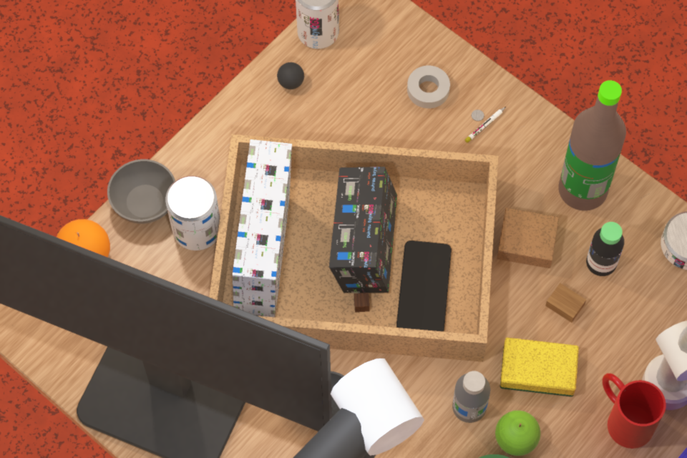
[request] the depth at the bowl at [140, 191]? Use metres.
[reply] 2.58
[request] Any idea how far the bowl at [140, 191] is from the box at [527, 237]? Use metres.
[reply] 0.59
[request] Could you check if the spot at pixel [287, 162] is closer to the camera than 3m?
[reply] Yes
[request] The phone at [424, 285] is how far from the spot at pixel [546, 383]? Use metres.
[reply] 0.23
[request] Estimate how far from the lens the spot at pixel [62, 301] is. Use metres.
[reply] 2.23
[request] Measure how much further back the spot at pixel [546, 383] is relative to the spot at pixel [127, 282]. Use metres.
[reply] 0.36
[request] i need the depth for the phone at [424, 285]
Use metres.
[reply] 2.51
